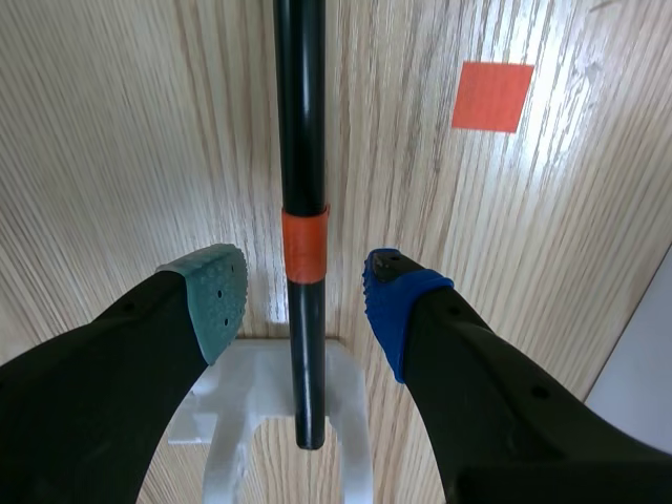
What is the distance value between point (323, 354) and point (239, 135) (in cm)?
7.5

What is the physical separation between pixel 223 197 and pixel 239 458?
3.67 inches

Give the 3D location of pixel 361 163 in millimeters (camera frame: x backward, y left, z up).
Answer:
(-130, -6, 27)

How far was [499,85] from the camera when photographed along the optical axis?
11.6 centimetres

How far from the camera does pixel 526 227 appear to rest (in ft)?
0.472

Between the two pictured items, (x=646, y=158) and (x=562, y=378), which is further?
(x=562, y=378)

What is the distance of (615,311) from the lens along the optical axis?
0.167m

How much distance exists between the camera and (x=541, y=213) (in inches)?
5.53

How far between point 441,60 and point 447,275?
0.255ft

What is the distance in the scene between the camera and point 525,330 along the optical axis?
17.5cm

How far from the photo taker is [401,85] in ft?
0.380

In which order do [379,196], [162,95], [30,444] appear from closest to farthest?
[30,444] → [162,95] → [379,196]

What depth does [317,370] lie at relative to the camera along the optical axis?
13.8 cm

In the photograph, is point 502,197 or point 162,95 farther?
point 502,197

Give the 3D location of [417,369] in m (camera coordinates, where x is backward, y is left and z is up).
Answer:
(-0.080, -0.015, -0.023)

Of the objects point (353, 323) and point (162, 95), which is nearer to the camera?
point (162, 95)

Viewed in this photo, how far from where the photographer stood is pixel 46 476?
0.050 meters

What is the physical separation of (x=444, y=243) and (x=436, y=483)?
0.616 ft

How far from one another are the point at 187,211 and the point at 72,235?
0.043m

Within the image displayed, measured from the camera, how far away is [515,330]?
0.175 meters

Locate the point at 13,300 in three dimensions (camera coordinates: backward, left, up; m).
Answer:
(-0.159, 0.130, -0.020)

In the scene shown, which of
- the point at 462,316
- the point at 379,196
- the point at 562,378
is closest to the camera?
the point at 462,316

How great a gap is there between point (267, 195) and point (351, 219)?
0.030m
